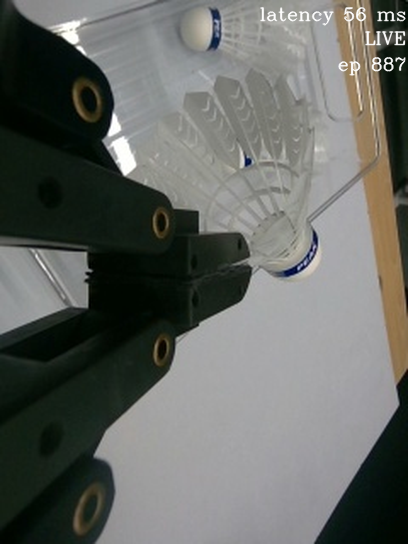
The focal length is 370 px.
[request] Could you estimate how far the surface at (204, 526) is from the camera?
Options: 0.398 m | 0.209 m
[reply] 0.398 m
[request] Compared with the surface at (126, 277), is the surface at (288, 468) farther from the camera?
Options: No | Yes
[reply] Yes
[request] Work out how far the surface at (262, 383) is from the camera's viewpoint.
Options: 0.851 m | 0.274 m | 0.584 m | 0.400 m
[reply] 0.400 m
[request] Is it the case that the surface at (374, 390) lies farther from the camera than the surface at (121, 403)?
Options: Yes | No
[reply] Yes
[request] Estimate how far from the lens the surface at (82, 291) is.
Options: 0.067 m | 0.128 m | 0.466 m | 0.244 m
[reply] 0.244 m
